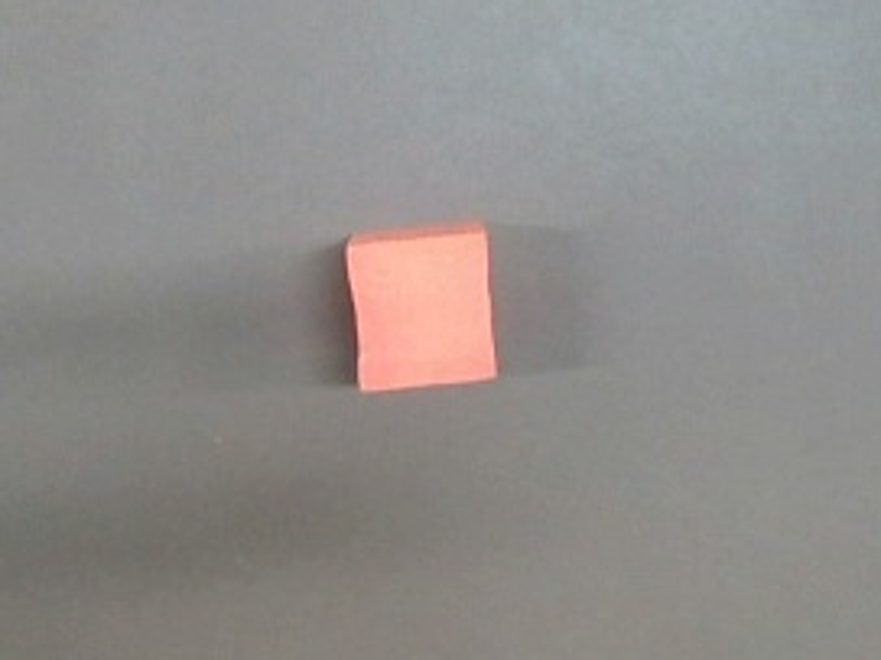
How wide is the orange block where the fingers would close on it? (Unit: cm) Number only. 5.6
